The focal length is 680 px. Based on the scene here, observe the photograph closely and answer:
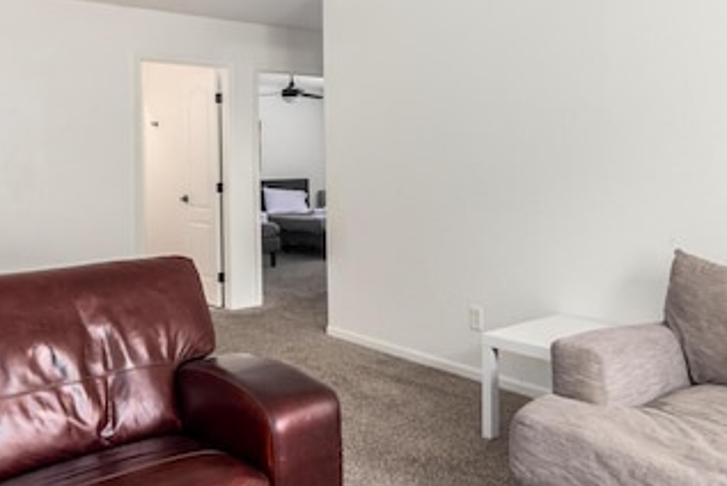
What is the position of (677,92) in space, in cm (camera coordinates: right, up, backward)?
(127, 61, -260)

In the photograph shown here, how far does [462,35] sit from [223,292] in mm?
3186

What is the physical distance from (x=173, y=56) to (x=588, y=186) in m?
3.57

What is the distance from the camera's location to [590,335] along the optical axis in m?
2.23

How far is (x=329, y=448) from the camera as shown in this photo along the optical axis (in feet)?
5.91

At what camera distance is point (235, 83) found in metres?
5.54

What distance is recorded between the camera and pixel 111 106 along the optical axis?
5.03 m

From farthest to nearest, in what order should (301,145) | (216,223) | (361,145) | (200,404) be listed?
1. (301,145)
2. (216,223)
3. (361,145)
4. (200,404)

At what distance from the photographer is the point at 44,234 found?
4842 mm

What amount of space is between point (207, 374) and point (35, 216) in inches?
132

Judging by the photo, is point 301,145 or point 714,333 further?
point 301,145

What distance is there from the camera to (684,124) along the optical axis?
259 cm

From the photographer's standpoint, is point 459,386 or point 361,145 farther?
point 361,145

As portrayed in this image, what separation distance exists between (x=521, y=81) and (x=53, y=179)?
10.9 feet

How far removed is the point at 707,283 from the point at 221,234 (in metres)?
4.14

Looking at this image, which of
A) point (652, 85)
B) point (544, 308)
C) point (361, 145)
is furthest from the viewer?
point (361, 145)

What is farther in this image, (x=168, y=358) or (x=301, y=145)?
(x=301, y=145)

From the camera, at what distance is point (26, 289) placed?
80.4 inches

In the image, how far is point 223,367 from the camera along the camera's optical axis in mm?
2008

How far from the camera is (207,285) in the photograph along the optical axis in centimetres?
588

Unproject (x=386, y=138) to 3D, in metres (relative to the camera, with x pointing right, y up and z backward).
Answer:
(0.15, 0.65, -4.10)

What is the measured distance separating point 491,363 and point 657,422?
1.01m

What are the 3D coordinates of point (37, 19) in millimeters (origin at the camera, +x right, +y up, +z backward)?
(-2203, 1541, -4687)
